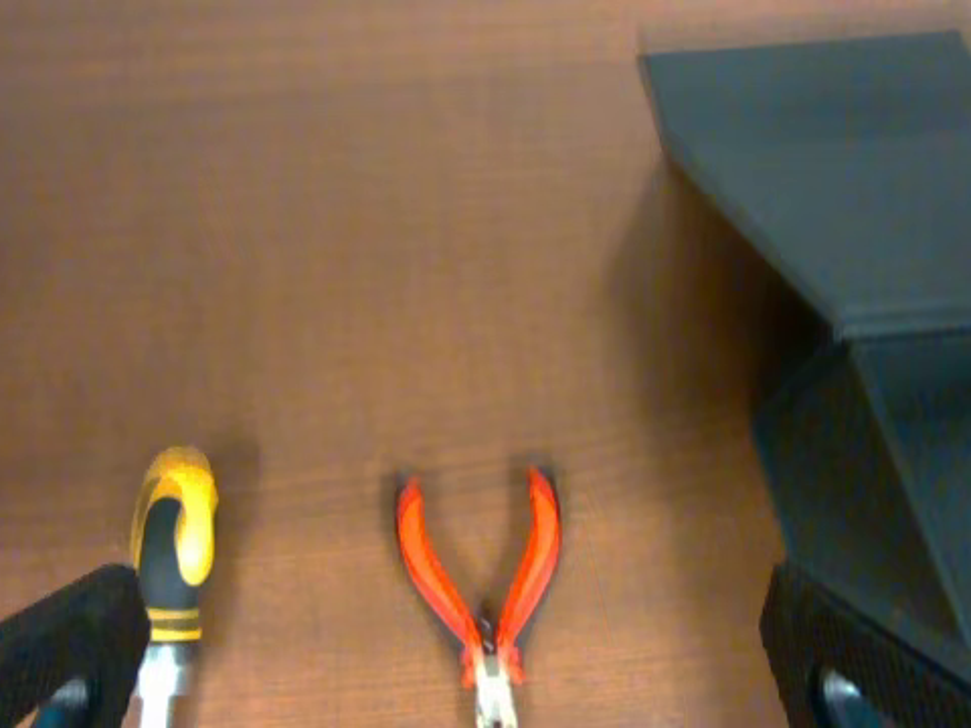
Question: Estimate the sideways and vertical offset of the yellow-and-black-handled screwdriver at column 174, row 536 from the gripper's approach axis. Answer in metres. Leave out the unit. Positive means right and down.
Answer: [-0.108, 0.096]

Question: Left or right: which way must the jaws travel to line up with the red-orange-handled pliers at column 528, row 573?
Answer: right

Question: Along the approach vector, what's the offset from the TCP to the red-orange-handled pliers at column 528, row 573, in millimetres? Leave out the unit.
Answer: 125

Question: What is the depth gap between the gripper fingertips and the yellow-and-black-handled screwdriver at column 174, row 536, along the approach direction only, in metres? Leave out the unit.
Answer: 0.124

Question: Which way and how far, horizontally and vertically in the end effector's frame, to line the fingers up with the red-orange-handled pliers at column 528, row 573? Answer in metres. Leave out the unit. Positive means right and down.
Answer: [0.028, 0.115]

